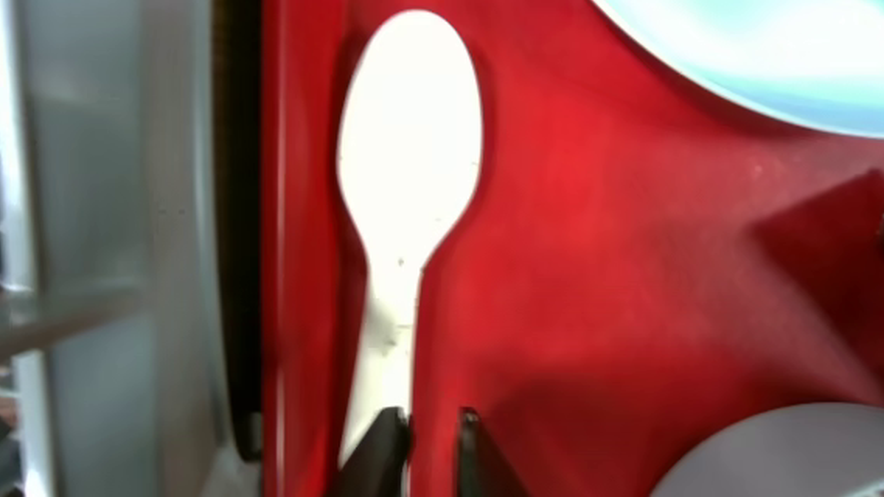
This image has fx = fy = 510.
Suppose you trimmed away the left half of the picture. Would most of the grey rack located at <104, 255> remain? no
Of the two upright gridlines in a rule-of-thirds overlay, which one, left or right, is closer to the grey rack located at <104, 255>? left
